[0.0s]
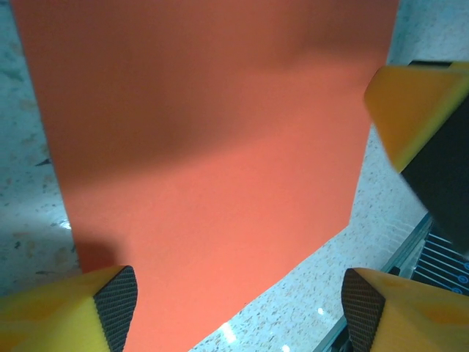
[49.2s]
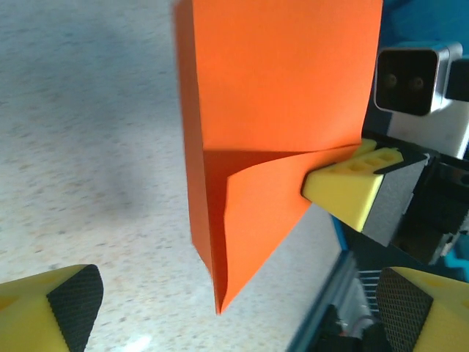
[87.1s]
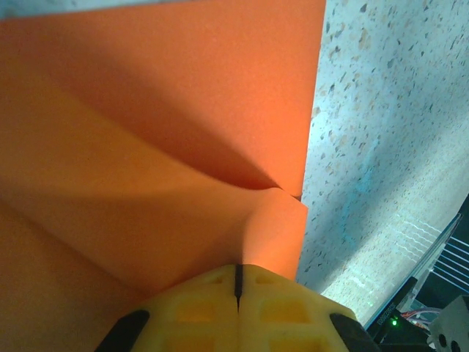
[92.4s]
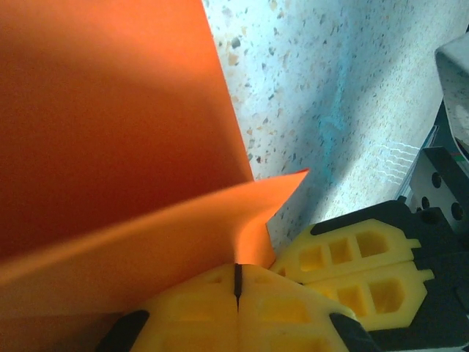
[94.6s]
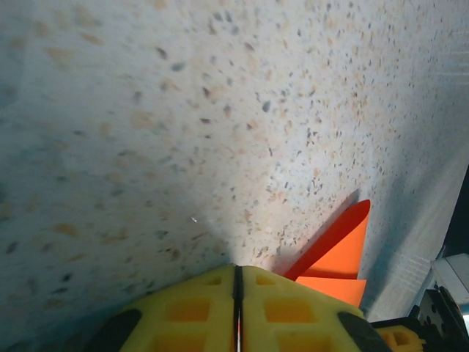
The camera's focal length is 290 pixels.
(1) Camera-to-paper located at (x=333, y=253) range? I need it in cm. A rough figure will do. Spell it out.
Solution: Fourteen centimetres
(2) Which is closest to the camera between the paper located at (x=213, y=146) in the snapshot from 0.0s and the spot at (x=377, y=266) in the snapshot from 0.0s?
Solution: The paper located at (x=213, y=146) in the snapshot from 0.0s
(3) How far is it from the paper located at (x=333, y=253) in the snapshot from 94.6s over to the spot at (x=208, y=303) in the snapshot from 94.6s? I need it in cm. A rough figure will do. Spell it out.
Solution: Nine centimetres
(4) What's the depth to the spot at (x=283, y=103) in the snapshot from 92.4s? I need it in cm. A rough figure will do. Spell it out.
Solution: Nine centimetres
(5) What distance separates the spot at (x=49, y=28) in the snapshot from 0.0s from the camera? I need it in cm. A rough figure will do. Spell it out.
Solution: Six centimetres
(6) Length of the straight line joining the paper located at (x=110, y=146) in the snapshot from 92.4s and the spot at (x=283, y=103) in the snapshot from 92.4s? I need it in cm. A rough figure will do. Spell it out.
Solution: Six centimetres
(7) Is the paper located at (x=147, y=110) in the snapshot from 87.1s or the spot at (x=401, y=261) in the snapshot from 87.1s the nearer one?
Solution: The paper located at (x=147, y=110) in the snapshot from 87.1s
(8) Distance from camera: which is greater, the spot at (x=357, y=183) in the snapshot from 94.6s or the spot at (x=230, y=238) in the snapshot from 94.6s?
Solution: The spot at (x=357, y=183) in the snapshot from 94.6s
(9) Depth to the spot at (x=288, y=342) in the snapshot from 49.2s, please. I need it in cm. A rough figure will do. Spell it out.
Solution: Forty-three centimetres
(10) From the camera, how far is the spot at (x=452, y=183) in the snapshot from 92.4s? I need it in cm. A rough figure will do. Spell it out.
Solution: Eleven centimetres
